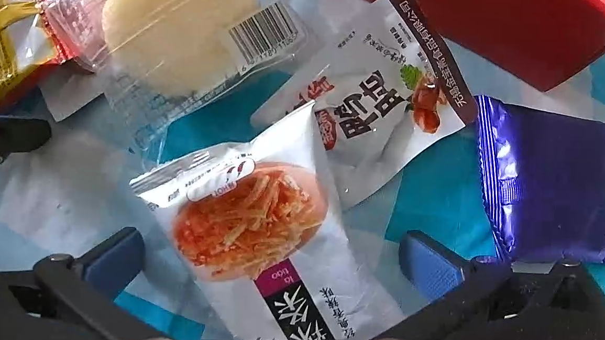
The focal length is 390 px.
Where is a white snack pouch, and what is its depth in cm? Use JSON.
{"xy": [388, 91], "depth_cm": 15.1}
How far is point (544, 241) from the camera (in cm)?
13.7
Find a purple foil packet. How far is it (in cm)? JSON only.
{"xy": [549, 169], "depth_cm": 14.6}
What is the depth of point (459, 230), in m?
0.149
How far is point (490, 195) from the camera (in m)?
0.145
